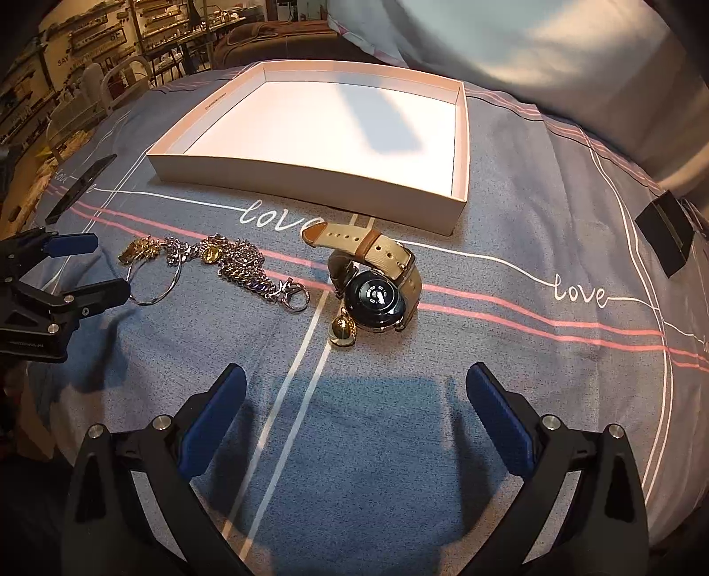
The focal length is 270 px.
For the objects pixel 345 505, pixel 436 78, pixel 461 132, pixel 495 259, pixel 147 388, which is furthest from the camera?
pixel 436 78

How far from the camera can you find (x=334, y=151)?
22.6 cm

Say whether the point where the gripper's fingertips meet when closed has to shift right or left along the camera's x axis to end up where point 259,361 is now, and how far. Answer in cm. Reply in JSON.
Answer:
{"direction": "left", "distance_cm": 5.4}

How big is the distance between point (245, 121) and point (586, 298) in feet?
1.28

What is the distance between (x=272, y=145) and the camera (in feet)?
0.76

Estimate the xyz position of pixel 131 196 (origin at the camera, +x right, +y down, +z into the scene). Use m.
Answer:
(-0.242, -0.098, 0.212)

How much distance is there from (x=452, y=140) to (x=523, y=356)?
22.2 centimetres

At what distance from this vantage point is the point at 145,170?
231 mm

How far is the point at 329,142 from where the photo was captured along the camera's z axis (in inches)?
9.15

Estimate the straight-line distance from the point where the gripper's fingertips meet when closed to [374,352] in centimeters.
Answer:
2.3

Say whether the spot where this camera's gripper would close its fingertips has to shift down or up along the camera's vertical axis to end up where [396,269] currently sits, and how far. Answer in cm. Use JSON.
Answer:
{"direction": "up", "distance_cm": 4.4}

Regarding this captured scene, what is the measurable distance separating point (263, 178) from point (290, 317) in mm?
109

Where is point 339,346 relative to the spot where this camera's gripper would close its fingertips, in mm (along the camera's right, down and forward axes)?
(-9, -3, 22)

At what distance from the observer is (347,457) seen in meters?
0.12

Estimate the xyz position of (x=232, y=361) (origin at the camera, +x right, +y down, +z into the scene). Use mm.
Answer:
(-69, 42, 140)

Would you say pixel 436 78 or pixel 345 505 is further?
pixel 436 78

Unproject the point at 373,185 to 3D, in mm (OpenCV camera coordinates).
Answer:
(13, -66, 168)

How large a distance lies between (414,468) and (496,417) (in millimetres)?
60

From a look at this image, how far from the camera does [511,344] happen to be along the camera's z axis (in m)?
0.15

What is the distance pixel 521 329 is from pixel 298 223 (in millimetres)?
172

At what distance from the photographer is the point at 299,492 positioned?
10.5 cm

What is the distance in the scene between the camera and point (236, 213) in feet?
0.63

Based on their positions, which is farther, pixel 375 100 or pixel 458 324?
pixel 375 100

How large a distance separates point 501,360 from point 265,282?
156 millimetres

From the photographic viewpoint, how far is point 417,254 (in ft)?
0.59

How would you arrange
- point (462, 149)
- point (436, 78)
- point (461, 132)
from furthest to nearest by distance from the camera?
point (436, 78) → point (461, 132) → point (462, 149)

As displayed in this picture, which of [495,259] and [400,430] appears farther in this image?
[495,259]
